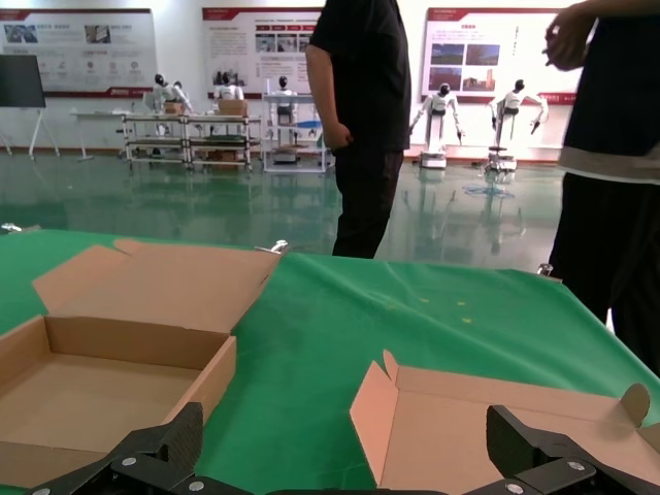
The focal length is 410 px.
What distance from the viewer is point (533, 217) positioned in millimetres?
3319

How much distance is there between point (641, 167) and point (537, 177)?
413.9cm

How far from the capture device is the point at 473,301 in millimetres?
670

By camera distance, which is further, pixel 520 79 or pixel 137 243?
pixel 520 79

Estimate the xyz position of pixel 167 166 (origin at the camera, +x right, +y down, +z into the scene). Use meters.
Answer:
(-1.774, -0.895, 4.344)

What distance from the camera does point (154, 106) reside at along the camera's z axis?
446.0cm

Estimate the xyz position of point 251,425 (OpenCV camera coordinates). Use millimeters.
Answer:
(-82, 179, 408)

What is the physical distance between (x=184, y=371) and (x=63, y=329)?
153 mm

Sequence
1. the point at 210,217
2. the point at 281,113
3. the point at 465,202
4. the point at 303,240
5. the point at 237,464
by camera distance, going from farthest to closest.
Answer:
the point at 281,113
the point at 465,202
the point at 210,217
the point at 303,240
the point at 237,464

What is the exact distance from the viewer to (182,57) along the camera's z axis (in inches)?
180.31

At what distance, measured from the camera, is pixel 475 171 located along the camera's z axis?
15.621 feet

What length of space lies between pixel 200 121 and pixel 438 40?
2.71 meters

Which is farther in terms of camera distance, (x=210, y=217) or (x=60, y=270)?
(x=210, y=217)

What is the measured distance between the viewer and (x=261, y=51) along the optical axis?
455.5 centimetres

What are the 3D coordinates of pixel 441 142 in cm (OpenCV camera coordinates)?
(127.4, -123.6, 467.5)

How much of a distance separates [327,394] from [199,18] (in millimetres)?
5065

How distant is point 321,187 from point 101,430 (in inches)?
139.82

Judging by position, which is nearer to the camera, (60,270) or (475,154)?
(60,270)

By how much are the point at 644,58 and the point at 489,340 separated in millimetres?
727

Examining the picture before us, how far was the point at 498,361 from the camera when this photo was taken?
517mm

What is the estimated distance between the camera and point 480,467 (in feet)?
1.16

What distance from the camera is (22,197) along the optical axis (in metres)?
3.09

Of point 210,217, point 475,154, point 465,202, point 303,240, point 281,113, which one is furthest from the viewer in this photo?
point 475,154
